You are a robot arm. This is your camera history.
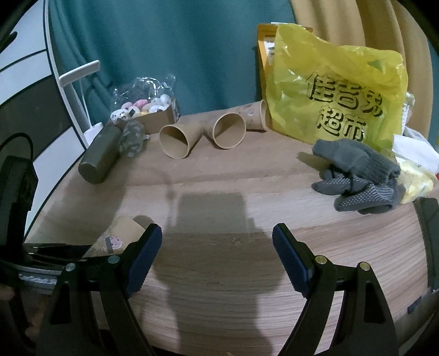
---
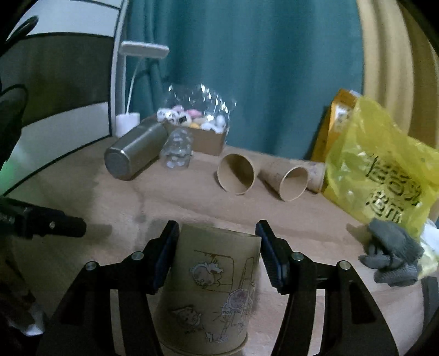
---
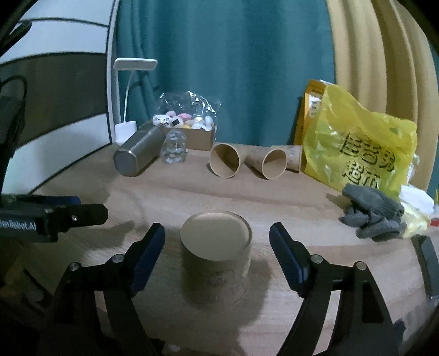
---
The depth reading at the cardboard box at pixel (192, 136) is 49.2 centimeters.
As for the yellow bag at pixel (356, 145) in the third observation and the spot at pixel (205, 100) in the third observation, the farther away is the spot at pixel (205, 100) in the third observation.
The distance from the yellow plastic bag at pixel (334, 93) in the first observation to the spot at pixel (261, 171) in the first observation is 21.5 centimeters.
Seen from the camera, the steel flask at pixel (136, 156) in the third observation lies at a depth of 32.4 centimeters.
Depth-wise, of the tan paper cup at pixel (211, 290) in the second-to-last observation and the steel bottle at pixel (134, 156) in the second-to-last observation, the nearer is the tan paper cup.
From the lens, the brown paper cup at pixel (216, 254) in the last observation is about 10.0 centimeters away.
